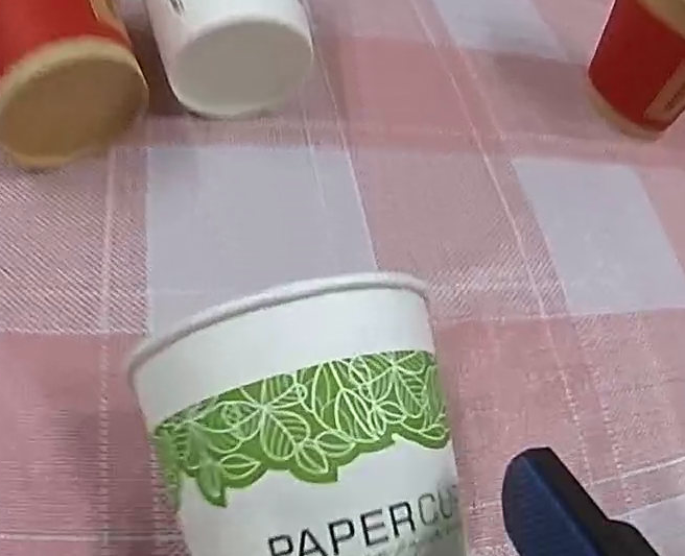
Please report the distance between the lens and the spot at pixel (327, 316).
4.8 in
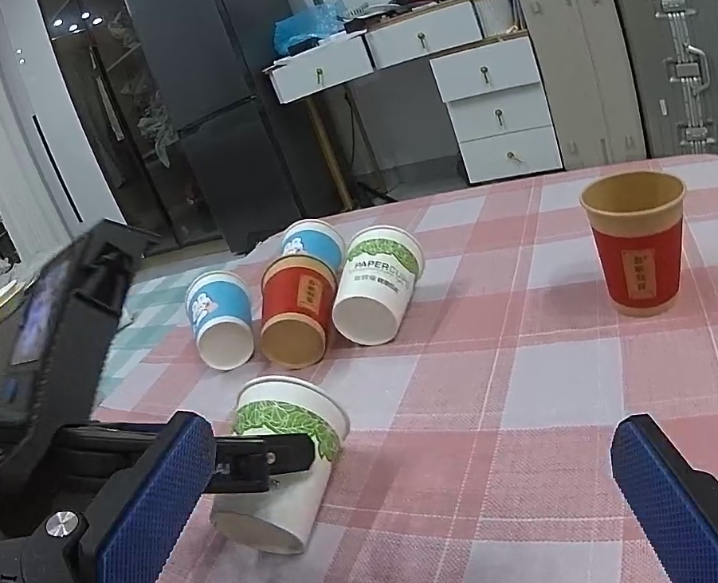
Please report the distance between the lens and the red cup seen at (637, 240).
10.6 in
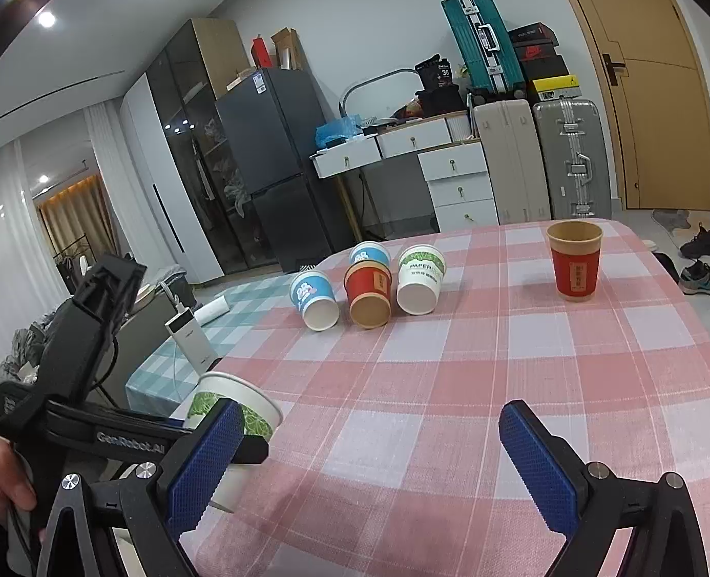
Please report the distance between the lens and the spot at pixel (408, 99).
71.1 in
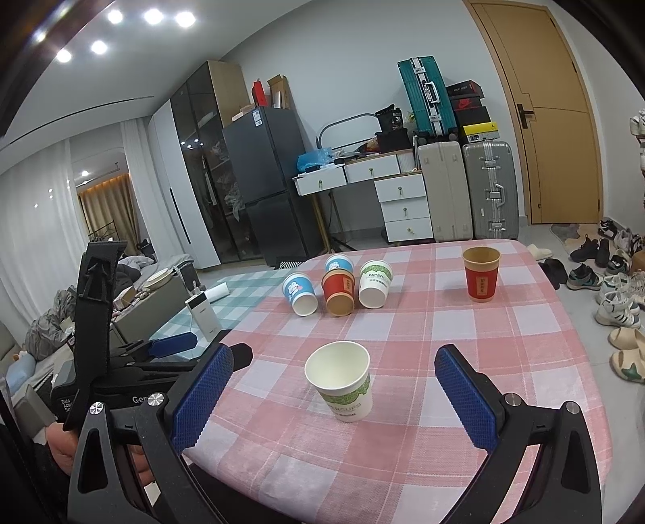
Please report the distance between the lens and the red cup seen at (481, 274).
14.5 in
